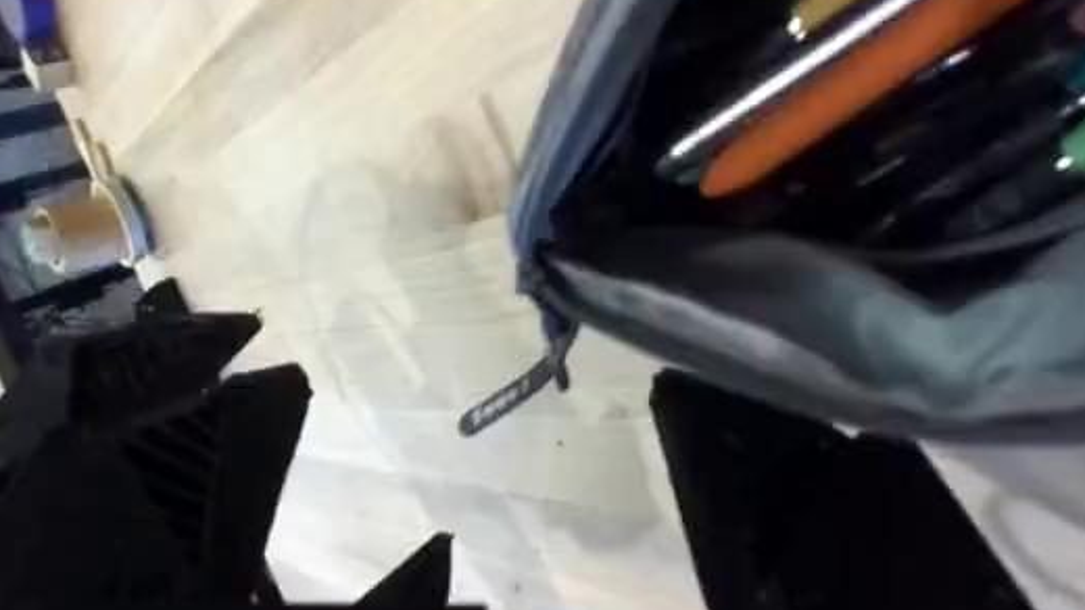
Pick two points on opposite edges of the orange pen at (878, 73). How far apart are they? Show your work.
Real size ≈ 1.0 cm
Edges: (860, 46), (890, 91)
Size in the image = √((890 − 860)² + (91 − 46)²) = 54 px
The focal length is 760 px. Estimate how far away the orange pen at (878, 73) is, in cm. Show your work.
Depth = focal length × real size ÷ size in the image = 760 × 1.0 ÷ 54 = 14.1 cm
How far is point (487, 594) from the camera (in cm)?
46.0
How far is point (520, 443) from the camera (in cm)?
36.5
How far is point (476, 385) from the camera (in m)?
0.373
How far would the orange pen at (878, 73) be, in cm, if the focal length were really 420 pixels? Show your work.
Depth = focal length × real size ÷ size in the image = 420 × 1.0 ÷ 54 = 7.8 cm
